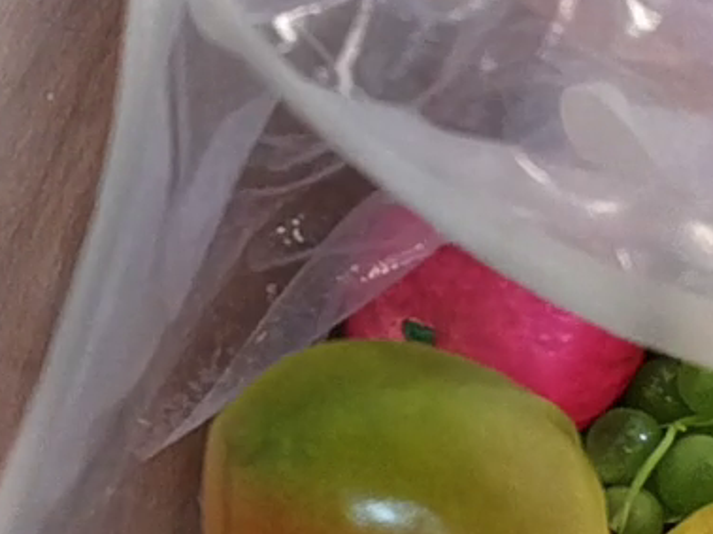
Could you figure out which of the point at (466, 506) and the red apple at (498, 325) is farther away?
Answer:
The red apple at (498, 325).
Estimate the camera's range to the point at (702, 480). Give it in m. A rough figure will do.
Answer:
Around 0.12 m.
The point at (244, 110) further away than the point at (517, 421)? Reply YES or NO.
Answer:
YES.
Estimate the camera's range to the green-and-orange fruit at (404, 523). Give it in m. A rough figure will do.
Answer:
Around 0.07 m.
